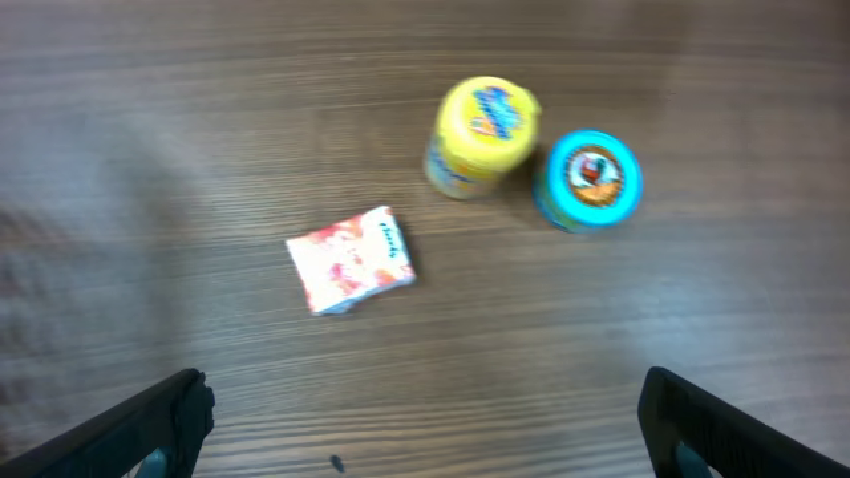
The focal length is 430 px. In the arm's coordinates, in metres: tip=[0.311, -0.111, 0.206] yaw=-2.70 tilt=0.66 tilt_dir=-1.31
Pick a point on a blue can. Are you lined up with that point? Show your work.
Blue can: at (589, 183)
Going straight down, the gripper lands at: (381, 346)
Error right in the picture ≈ 0.148 m
Error up in the picture ≈ 0.117 m
Picture right, in the arm's axes = (cos(yaw), sin(yaw)) = (cos(-2.70), sin(-2.70)) = (-0.904, -0.427)
Picture up, in the arm's axes = (-sin(yaw), cos(yaw)) = (0.427, -0.904)
Move = error right × picture right + error up × picture up = 0.148 × (-0.904, -0.427) + 0.117 × (0.427, -0.904) = (-0.084, -0.169) m
Target = tip + move = (0.311, -0.111) + (-0.084, -0.169) = (0.227, -0.280) m
Length of the move = √((-0.084)² + (-0.169)²) = 0.189 m
Lined up (within 0.02 m)? 0.189 ≥ 0.02, so no
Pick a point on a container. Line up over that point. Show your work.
Container: at (485, 130)
Going straight down, the gripper lands at: (381, 346)
Error right in the picture ≈ 0.053 m
Error up in the picture ≈ 0.123 m
Picture right, in the arm's axes = (cos(yaw), sin(yaw)) = (cos(-2.70), sin(-2.70)) = (-0.904, -0.427)
Picture up, in the arm's axes = (-sin(yaw), cos(yaw)) = (0.427, -0.904)
Move = error right × picture right + error up × picture up = 0.053 × (-0.904, -0.427) + 0.123 × (0.427, -0.904) = (0.005, -0.134) m
Target = tip + move = (0.311, -0.111) + (0.005, -0.134) = (0.316, -0.245) m
Length of the move = √(0.005² + (-0.134)²) = 0.134 m
Lined up before moving (within 0.02 m)? 0.134 ≥ 0.02, so no
